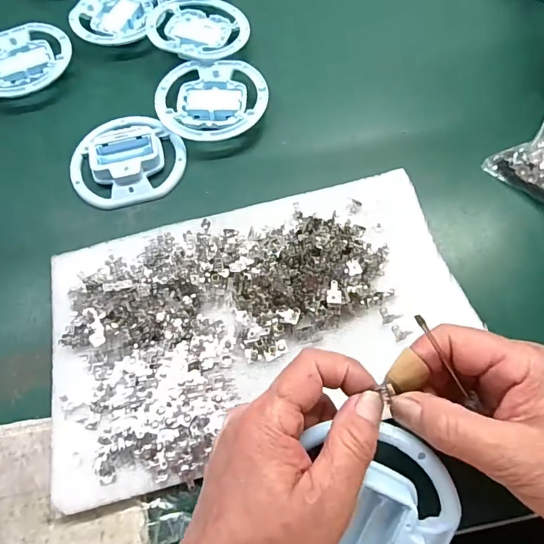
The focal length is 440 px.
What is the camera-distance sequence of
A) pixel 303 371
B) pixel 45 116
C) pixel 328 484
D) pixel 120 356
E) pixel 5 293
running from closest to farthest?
pixel 328 484
pixel 303 371
pixel 120 356
pixel 5 293
pixel 45 116

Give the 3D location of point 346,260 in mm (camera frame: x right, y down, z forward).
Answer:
(56, -10, 341)

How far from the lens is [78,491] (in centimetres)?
28.3

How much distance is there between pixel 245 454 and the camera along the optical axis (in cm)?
21.7

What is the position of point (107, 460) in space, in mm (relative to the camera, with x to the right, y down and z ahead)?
(-105, 120, 291)

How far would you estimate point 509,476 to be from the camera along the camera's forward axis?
211 millimetres

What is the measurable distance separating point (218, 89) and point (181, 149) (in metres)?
0.077

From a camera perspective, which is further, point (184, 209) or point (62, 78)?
point (62, 78)

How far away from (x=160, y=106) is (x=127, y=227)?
125 millimetres

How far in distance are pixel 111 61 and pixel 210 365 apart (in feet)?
1.149

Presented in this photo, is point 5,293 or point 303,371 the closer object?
point 303,371

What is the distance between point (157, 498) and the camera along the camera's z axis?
0.295m

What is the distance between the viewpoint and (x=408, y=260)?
1.164 feet

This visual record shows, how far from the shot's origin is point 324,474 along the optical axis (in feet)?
0.700

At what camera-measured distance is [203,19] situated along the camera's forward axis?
1.543 feet

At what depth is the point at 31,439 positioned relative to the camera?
31.0 cm

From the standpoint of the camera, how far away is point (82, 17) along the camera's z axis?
1.559 feet

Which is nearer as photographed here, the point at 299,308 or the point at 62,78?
the point at 299,308

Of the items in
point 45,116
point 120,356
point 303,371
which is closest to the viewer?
point 303,371

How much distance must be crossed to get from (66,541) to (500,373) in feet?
0.893

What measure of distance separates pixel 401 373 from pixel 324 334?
89mm

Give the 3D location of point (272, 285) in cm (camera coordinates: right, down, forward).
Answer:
(0.0, 0.9, 32.6)

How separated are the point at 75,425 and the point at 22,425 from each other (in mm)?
48
